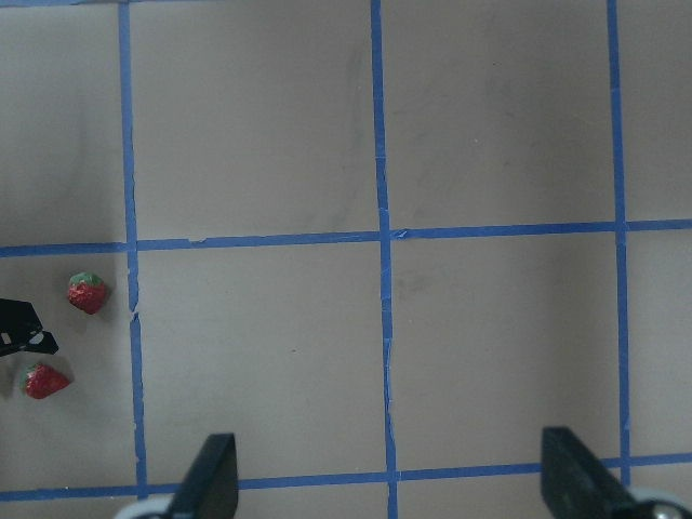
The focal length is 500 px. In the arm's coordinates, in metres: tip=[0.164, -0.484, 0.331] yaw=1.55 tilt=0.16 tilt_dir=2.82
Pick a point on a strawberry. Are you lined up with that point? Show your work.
Strawberry: at (88, 287)
Going straight down, the gripper lands at: (348, 335)
Error right in the picture ≈ -0.237 m
Error up in the picture ≈ 0.052 m
Picture right, in the arm's axes = (cos(yaw), sin(yaw)) = (cos(1.55), sin(1.55)) = (0.021, 1.000)
Picture up, in the arm's axes = (-sin(yaw), cos(yaw)) = (-1.000, 0.021)
Move = error right × picture right + error up × picture up = -0.237 × (0.021, 1.000) + 0.052 × (-1.000, 0.021) = (-0.057, -0.236) m
New position = tip + move = (0.164, -0.484) + (-0.057, -0.236) = (0.107, -0.720) m
Length of the move = √((-0.057)² + (-0.236)²) = 0.243 m
Lined up (within 0.02 m)? 0.243 ≥ 0.02, so no
